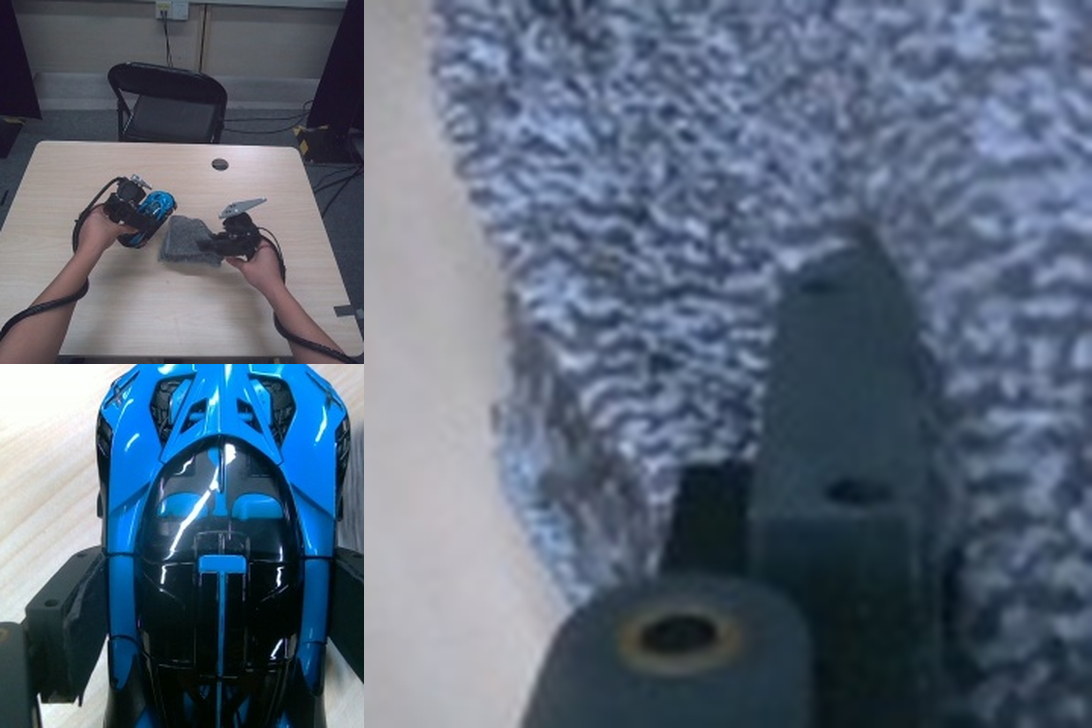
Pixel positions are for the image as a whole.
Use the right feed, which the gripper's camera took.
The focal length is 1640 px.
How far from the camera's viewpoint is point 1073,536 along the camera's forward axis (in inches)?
3.14

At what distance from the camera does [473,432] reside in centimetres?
19.5

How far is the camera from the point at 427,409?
0.198 m

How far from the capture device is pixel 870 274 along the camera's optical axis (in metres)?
0.091

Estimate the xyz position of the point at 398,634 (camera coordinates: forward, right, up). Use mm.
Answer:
(186, -36, -29)

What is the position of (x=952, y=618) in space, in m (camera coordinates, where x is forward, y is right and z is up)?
(0.081, 0.011, -0.013)

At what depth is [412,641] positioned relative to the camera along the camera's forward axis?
0.185 metres

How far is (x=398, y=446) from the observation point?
197 millimetres

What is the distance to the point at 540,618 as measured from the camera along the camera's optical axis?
18.1 cm

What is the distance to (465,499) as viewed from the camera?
0.191 meters

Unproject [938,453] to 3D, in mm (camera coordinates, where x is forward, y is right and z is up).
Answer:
(83, 11, -5)

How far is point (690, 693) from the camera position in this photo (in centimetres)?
6.4
